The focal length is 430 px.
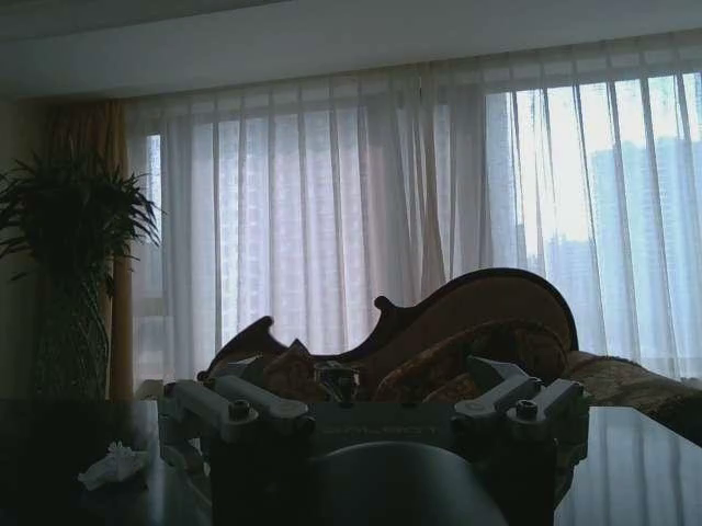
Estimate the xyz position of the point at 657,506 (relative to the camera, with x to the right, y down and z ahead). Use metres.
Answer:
(0.244, 0.189, 0.335)

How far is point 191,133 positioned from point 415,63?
147.7cm

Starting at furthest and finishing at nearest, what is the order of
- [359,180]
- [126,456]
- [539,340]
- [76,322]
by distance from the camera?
[359,180]
[76,322]
[539,340]
[126,456]

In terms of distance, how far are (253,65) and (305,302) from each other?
1380 millimetres

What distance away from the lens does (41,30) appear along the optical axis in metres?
1.982

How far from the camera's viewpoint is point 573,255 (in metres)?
2.368

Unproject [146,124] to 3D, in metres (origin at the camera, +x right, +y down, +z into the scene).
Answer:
(-1.338, -0.950, 2.858)

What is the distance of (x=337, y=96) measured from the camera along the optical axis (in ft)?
8.656

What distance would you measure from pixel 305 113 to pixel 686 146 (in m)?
2.150

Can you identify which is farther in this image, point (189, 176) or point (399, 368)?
point (189, 176)

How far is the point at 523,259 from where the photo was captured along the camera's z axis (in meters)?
2.420

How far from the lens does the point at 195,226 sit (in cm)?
274.7

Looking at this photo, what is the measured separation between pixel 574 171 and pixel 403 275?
1.124 meters

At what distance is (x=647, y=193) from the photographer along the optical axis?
2.317m

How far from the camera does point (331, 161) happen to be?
2.624 metres

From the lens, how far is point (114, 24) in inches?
75.65

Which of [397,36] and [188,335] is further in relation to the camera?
[188,335]
